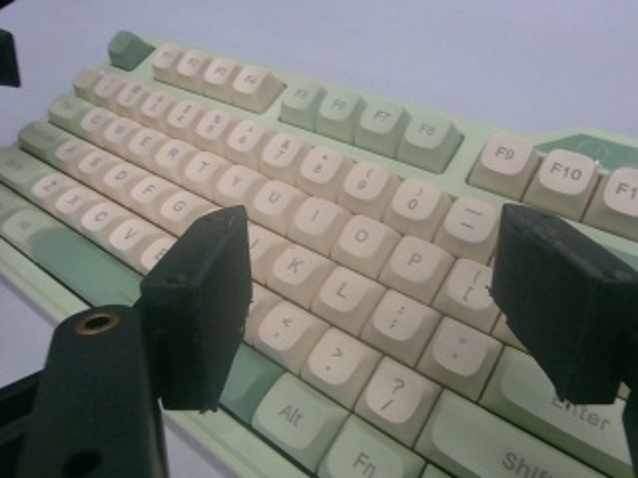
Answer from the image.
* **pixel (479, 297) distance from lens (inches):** 4.7
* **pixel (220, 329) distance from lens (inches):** 3.1
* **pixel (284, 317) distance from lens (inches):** 5.2
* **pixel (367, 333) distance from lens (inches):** 4.9
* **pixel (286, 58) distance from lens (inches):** 10.4
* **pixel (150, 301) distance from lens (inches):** 2.8
